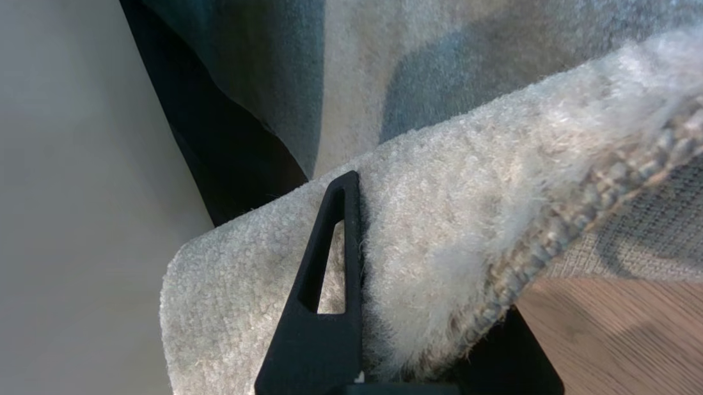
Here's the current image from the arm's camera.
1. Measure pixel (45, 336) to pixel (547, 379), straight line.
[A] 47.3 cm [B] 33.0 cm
B
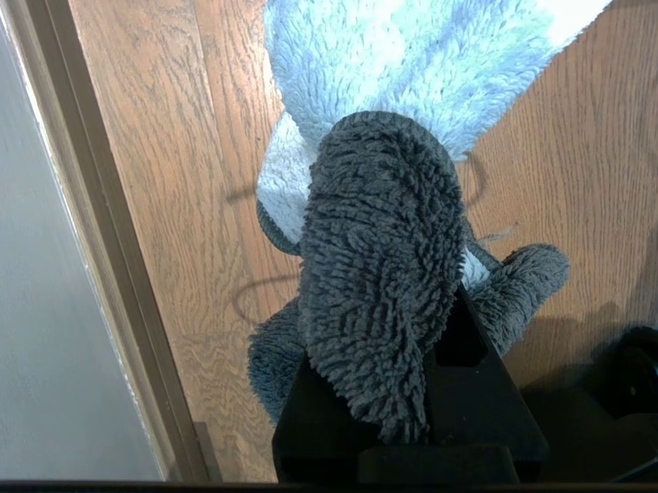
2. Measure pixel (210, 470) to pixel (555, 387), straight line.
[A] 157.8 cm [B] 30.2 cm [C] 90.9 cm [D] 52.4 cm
D
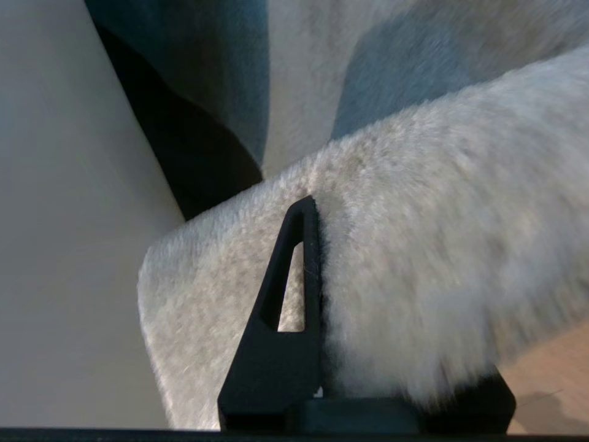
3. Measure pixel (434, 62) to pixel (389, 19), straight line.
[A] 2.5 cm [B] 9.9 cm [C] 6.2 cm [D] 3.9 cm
D
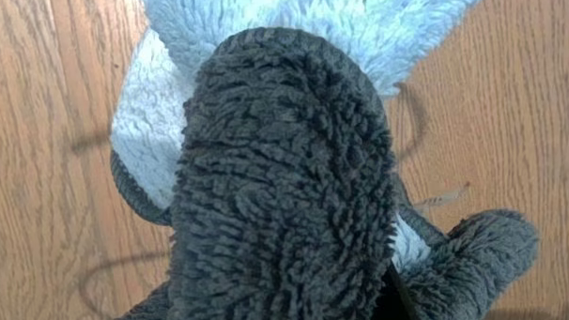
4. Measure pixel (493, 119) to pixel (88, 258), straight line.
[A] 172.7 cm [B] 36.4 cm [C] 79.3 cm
B
